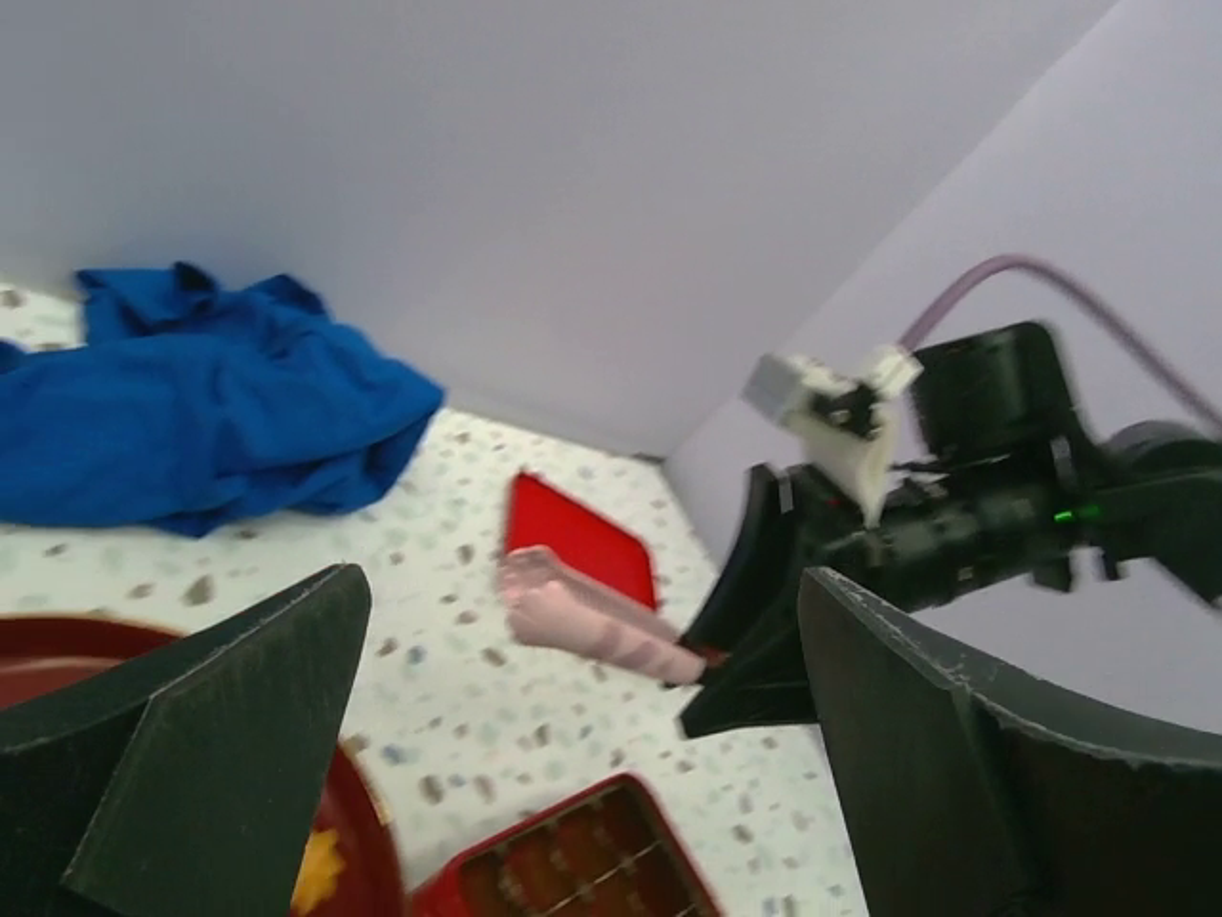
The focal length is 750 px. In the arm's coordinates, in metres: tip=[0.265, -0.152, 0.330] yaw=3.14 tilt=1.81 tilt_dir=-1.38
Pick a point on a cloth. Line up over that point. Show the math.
Cloth: at (191, 411)
Spot straight below the gripper: below the picture
Offset right in the picture ≈ -0.132 m
Offset up in the picture ≈ 0.298 m
Picture right, in the arm's axes = (cos(yaw), sin(yaw)) = (cos(3.14), sin(3.14)) = (-1.000, 0.002)
Picture up, in the arm's axes = (-sin(yaw), cos(yaw)) = (-0.002, -1.000)
Move = offset right × picture right + offset up × picture up = -0.132 × (-1.000, 0.002) + 0.298 × (-0.002, -1.000) = (0.131, -0.298) m
Target = tip + move = (0.265, -0.152) + (0.131, -0.298) = (0.396, -0.450) m
Length of the move = √(0.131² + (-0.298)²) = 0.326 m
Lined up already (within 0.02 m)? 0.326 ≥ 0.02, so no
